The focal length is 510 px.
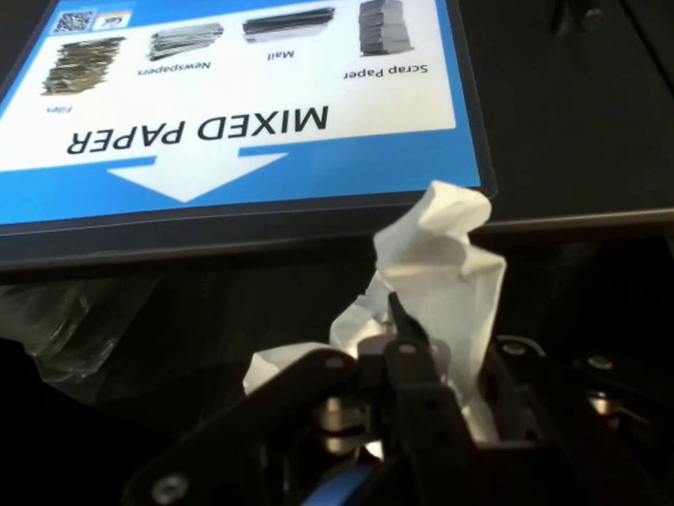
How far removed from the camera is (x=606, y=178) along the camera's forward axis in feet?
0.730

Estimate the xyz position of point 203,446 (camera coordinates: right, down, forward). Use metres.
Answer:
(-0.024, 0.034, 0.091)

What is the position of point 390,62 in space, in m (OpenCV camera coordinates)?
(0.030, -0.105, 0.284)

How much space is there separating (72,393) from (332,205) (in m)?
0.306

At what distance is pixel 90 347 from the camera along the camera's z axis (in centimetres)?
39.9

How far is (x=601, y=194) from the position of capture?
21.8cm

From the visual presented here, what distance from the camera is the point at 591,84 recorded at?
25.5cm

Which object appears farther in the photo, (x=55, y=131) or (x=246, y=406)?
(x=55, y=131)

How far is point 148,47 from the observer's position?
32.6cm

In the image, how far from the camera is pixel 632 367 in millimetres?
119

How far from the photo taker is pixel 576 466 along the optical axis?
0.085 metres

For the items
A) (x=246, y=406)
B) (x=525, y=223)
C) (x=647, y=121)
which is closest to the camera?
(x=246, y=406)

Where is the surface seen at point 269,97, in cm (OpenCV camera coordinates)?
(-3.6, -8.5, 28.1)

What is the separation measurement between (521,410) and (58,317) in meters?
0.344

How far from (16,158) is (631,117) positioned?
314 mm

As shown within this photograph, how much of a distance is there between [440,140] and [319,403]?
167 millimetres

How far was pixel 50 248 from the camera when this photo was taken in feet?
0.797

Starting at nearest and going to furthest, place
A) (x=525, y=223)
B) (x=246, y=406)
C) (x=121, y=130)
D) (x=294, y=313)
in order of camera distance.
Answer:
1. (x=246, y=406)
2. (x=525, y=223)
3. (x=121, y=130)
4. (x=294, y=313)

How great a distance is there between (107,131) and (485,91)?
0.203 meters

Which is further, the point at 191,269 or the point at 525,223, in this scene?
the point at 191,269

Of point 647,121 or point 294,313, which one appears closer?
point 647,121

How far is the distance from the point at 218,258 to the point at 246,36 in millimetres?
159

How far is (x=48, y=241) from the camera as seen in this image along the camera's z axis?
0.804 feet
